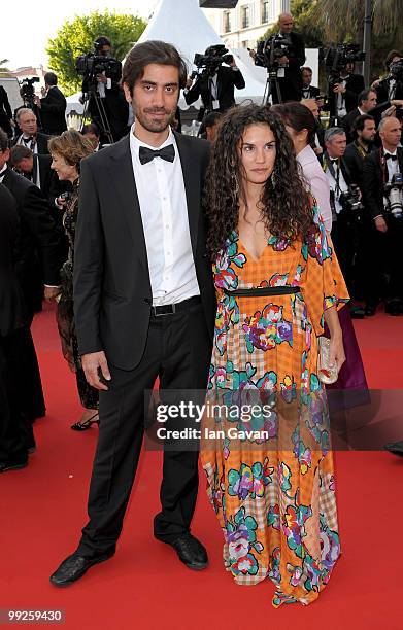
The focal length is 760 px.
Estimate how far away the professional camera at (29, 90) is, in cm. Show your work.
Endpoints: (35, 76), (29, 107)
True size: about 41.8 cm
Size in the image = sqrt((35 - 29)^2 + (107 - 76)^2) = 32 px
Distance = focal length * true size / size in the image = 760 * 41.8 / 32 = 992.7 cm
